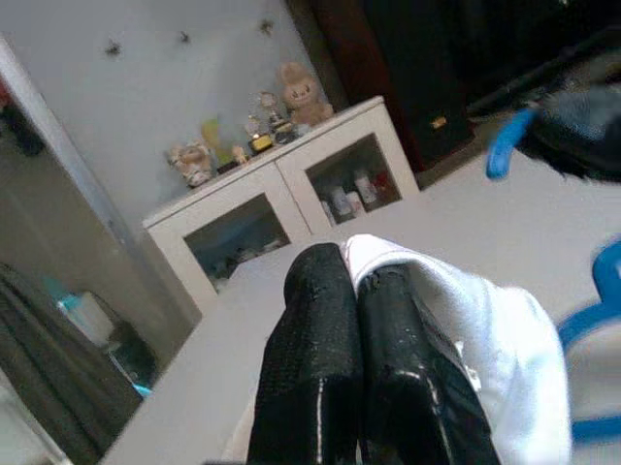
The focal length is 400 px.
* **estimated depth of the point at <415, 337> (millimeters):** 63
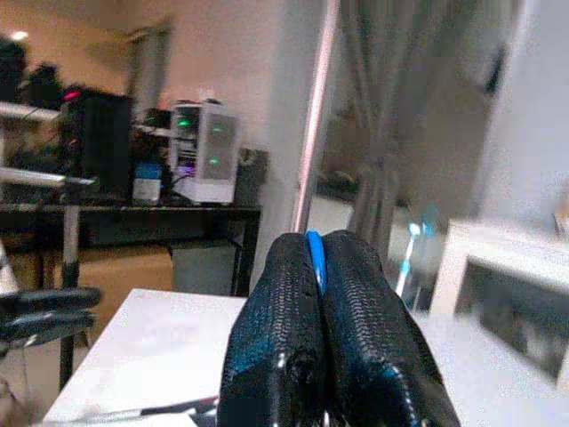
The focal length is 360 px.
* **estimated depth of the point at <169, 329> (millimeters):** 575
